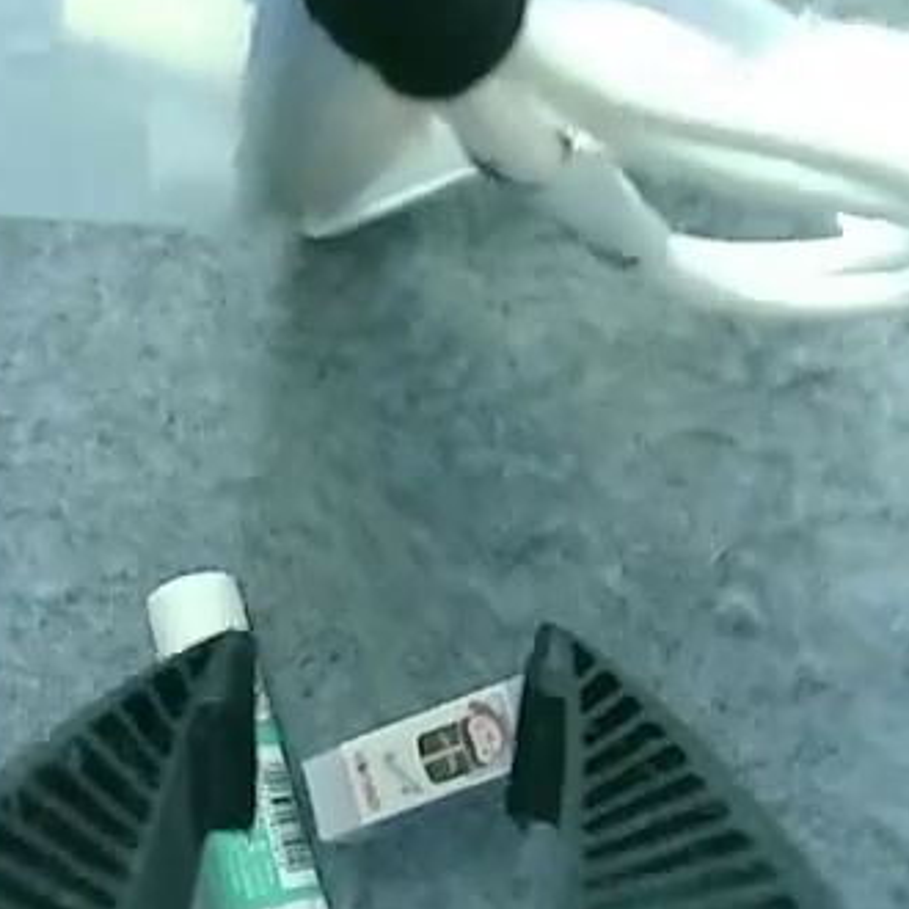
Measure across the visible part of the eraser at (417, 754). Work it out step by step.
Real span ≈ 1.5 cm
Endpoints: (403, 719), (436, 799)
Span in the image = √((436 − 403)² + (799 − 719)²) = 87 px
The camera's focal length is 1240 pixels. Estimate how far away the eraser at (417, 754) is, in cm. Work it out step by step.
Depth = focal length × real span ÷ span in the image = 1240 × 1.5 ÷ 87 = 21.4 cm
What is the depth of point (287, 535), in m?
0.274
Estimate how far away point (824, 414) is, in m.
0.236
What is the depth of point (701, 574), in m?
0.234
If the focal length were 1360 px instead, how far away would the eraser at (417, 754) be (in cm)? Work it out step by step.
Depth = focal length × real span ÷ span in the image = 1360 × 1.5 ÷ 87 = 23.4 cm
